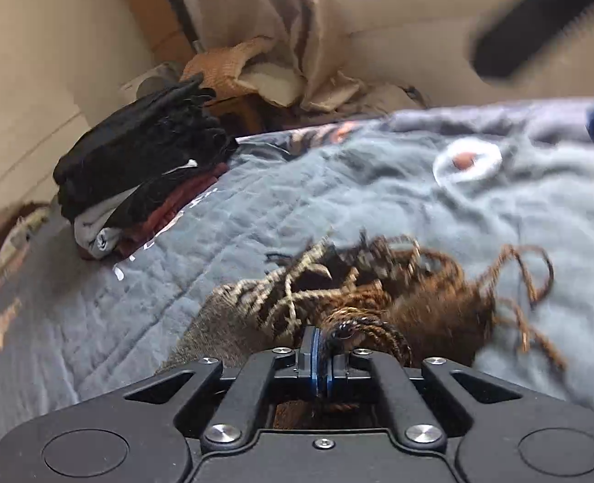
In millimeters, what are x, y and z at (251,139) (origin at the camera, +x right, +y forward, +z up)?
(-79, 562, 173)

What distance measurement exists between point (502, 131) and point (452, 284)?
198mm

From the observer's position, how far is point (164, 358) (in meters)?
0.238

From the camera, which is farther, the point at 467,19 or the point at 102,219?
the point at 467,19

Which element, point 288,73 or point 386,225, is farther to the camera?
point 288,73

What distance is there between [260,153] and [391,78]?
78.9 cm

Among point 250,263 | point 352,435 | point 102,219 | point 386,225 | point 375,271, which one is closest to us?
point 352,435

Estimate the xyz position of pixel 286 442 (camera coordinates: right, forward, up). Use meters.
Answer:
(-0.003, 0.059, -0.039)

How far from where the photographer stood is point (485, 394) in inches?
2.82

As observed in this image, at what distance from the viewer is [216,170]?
530 millimetres

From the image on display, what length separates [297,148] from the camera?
49.4 centimetres

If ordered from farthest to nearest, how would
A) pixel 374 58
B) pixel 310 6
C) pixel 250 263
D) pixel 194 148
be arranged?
pixel 374 58
pixel 310 6
pixel 194 148
pixel 250 263

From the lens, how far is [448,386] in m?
0.074

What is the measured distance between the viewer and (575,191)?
0.568 feet

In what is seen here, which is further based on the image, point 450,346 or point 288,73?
point 288,73

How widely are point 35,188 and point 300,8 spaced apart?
1.450 m

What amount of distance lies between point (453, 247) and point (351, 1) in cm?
111.0

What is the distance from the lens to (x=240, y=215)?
1.144 ft

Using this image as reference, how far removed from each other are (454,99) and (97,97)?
173.1 centimetres

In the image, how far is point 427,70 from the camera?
97.5cm

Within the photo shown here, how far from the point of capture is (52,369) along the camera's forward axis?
311mm

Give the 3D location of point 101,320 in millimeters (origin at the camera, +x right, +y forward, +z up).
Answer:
(-221, 333, -85)

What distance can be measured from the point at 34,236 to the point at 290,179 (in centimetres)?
129.8
